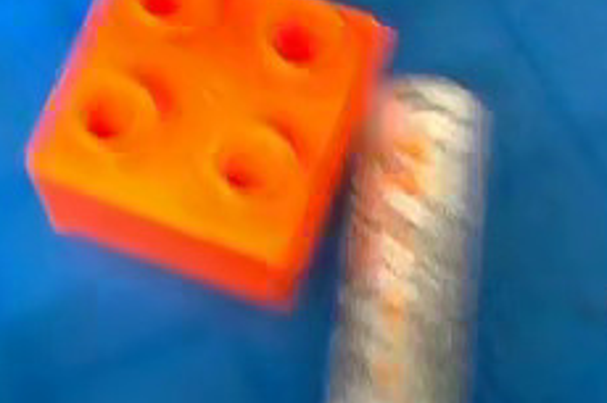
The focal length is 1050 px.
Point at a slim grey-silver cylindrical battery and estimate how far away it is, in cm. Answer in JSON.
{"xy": [402, 359], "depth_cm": 11.4}
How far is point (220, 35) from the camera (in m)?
0.121
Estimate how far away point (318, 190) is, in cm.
12.1
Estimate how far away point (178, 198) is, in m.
0.116
